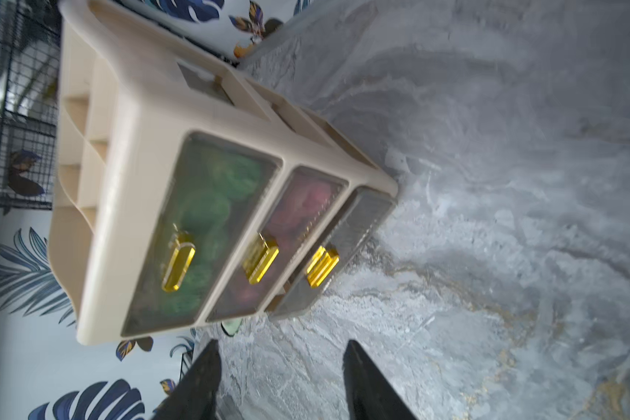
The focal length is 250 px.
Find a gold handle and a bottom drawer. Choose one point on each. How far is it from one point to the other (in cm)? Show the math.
Gold handle: pixel (325, 258), depth ≈ 25.5 cm
Bottom drawer: pixel (366, 208), depth ≈ 23.5 cm
Offset in the image plane ≈ 6.0 cm
Depth offset = 25.5 − 23.5 = 2.0 cm
Total distance = √(offset in the image plane² + depth offset²) = √(6.0² + 2.0²) = 6.3 cm
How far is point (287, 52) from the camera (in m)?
0.453
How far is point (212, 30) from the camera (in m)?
0.535
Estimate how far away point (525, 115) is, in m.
0.199
